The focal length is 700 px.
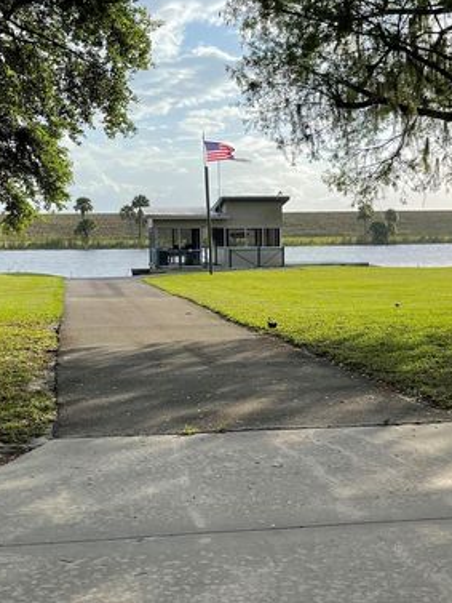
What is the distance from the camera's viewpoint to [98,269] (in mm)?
43437

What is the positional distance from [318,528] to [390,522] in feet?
1.22

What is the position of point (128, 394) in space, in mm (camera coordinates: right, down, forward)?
(-917, 876, 6620)

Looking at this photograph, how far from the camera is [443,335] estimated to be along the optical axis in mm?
10356

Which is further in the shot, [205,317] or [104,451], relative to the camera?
[205,317]

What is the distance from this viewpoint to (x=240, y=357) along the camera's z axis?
28.6 feet

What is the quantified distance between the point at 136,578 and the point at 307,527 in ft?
3.06

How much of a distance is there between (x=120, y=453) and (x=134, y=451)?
0.10 m

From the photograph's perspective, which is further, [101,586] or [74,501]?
[74,501]

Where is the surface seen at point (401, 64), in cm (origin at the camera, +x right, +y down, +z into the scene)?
(250, -335, 1010)

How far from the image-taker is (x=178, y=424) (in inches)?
216

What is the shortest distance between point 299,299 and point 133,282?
1173 centimetres

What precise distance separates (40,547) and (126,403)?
121 inches

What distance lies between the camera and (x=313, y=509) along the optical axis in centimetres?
362

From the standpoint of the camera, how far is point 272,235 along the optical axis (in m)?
41.8

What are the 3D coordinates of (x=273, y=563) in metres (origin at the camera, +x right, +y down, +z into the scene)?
(0.21, 1.12, 2.98)

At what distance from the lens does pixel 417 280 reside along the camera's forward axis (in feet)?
85.8

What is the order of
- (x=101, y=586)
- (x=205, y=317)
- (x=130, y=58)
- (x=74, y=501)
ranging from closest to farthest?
(x=101, y=586), (x=74, y=501), (x=130, y=58), (x=205, y=317)

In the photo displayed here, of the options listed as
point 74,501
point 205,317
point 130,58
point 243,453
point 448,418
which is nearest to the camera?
point 74,501

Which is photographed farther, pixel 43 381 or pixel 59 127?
pixel 59 127

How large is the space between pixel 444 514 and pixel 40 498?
2144 millimetres

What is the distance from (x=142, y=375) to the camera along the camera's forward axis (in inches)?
297

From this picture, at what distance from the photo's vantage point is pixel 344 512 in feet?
11.7
